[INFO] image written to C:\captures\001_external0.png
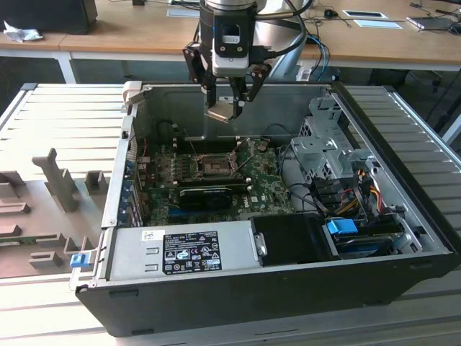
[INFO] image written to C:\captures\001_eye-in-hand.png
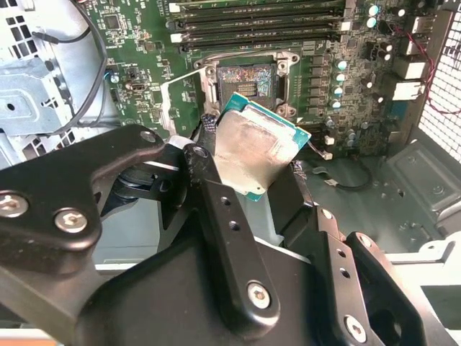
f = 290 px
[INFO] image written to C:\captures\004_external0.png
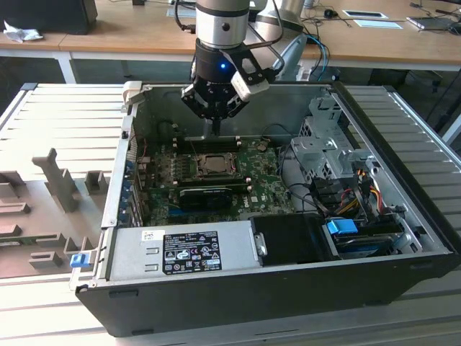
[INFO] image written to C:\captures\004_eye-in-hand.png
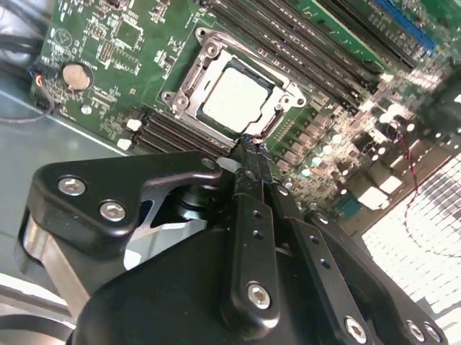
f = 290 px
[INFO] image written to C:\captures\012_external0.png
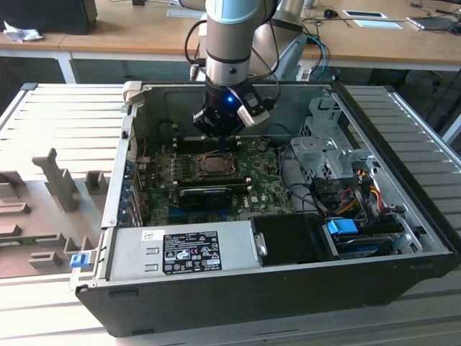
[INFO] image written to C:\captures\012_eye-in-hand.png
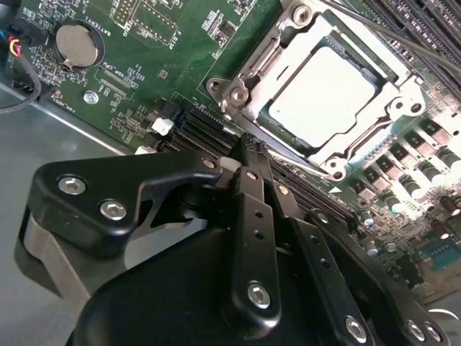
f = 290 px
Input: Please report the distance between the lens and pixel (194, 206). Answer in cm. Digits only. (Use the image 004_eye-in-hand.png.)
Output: 10.9
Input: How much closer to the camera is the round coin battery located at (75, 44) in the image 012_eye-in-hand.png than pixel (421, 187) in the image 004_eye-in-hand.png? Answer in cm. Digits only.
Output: 9.6
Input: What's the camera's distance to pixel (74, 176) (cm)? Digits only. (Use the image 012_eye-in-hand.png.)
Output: 7.4
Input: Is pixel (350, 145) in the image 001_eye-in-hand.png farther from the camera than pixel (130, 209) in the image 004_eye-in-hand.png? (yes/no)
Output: yes
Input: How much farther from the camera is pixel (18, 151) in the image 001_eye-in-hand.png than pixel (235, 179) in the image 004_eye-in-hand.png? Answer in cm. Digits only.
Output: 13.5
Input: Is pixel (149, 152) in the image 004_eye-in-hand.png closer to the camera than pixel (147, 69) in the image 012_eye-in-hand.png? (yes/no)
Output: no
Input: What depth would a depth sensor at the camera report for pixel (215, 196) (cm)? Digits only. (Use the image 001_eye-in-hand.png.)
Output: 8.5
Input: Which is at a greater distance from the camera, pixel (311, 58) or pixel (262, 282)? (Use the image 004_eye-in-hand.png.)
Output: pixel (311, 58)
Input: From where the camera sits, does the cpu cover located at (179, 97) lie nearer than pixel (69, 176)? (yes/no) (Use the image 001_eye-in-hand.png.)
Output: no
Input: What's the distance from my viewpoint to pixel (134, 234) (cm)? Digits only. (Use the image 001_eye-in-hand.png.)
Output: 26.8
